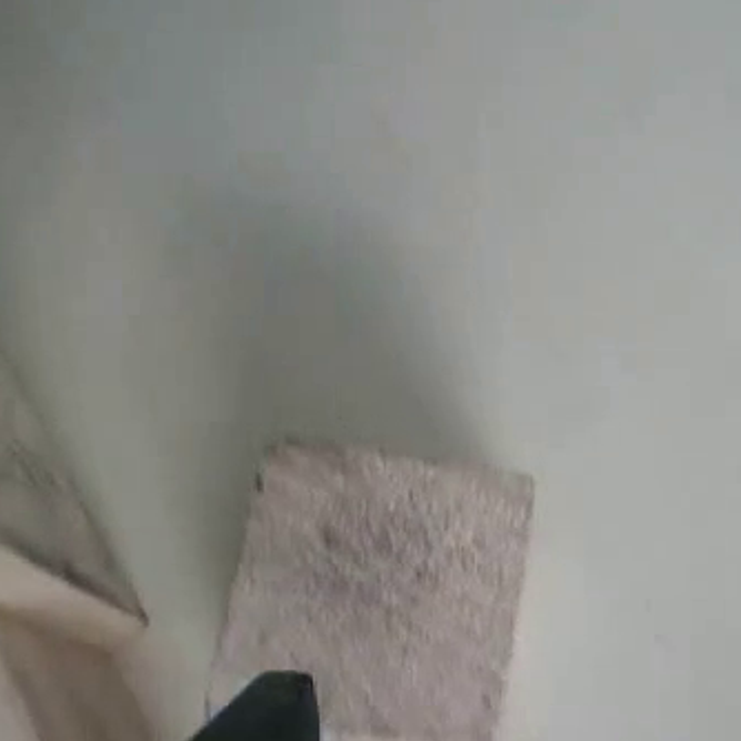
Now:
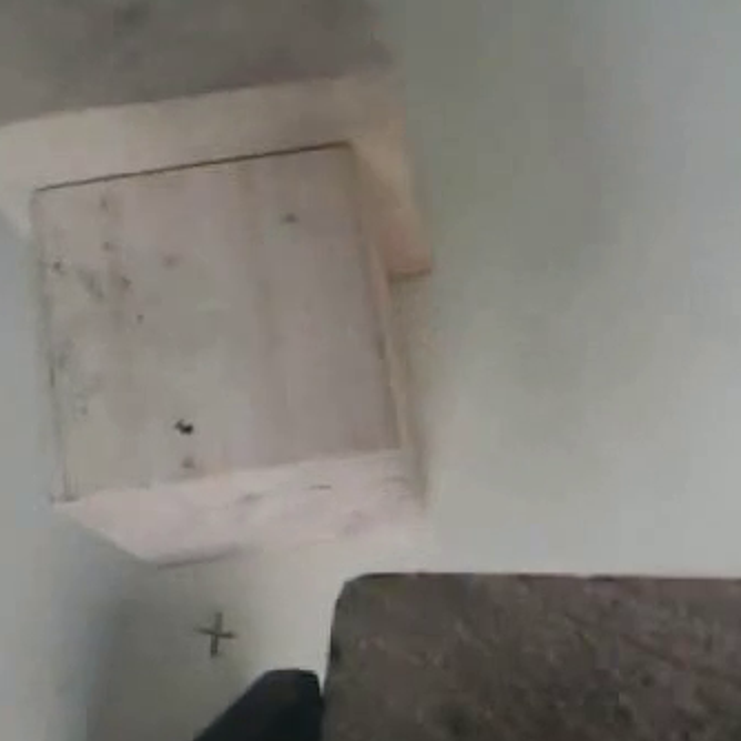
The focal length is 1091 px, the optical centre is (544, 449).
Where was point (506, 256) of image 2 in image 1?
[225, 570]
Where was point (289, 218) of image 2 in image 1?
out of view
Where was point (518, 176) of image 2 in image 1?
[206, 476]
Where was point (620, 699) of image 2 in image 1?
moved
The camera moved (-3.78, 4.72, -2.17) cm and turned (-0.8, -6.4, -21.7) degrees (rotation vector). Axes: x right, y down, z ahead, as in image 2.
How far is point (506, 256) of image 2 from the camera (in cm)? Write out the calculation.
In image 1: (225, 570)
Lens distortion: small
Corrected for the turn = (225, 570) rotated by (0.8, 6.4, 21.7) degrees = (333, 451)
Parallax in y = 451 − 256 = 195 px
Pixels from centre = 451 − 449 = 2 px
Depth = (focal length × move down − pixels from centre × move ahead) / parallax = (1091 × 4.72 − 2 × (-2.17)) / 195 = (5149.52 − (-4.34)) / 195 = 5153.86 / 195 = 26.4 cm
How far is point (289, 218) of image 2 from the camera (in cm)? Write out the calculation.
In image 1: out of view, so can't triangulate
Estimated depth ≈ 19.9 cm
